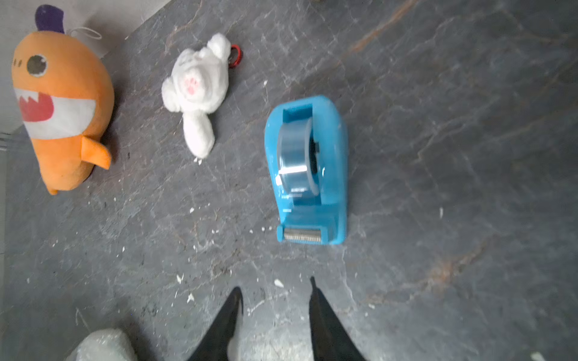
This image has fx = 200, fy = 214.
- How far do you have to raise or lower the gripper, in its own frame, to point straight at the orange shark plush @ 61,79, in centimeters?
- Up 8 centimeters
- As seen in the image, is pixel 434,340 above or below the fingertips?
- Below
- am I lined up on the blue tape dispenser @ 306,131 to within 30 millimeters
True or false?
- False
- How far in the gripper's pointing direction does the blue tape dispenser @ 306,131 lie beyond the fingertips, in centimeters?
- 6 centimeters
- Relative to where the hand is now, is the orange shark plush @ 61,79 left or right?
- Left
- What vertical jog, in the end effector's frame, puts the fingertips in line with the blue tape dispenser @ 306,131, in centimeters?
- Up 6 centimeters
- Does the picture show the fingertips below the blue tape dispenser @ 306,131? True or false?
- True
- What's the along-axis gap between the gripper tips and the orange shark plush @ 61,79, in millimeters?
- 187 millimeters
